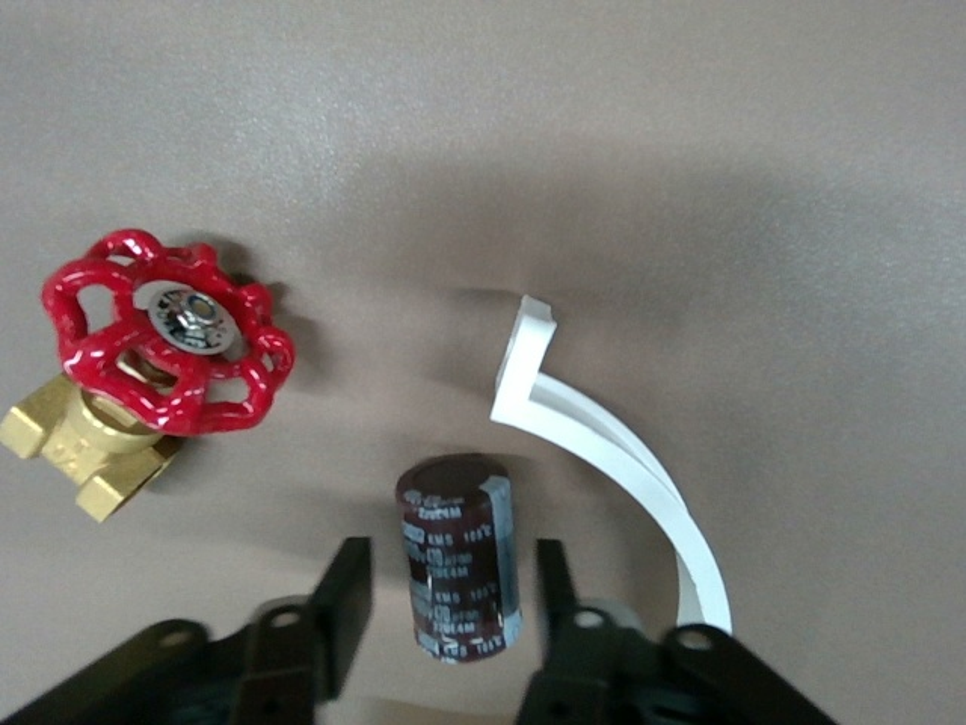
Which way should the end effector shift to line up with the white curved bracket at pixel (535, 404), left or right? Right.
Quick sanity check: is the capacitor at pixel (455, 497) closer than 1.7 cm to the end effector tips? No.
